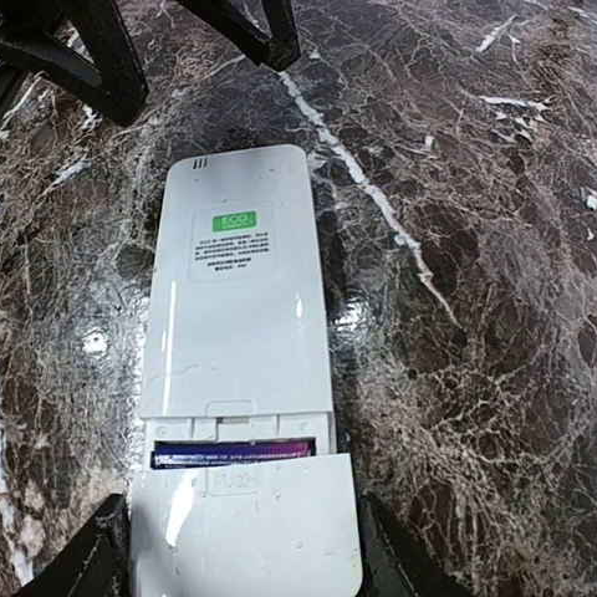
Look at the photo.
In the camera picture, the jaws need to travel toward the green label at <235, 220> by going up.
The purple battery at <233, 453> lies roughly 1.8 centimetres from the fingertips.
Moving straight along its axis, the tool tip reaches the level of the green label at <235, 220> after 7.6 centimetres.
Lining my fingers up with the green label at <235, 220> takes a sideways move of 0.2 centimetres to the left.
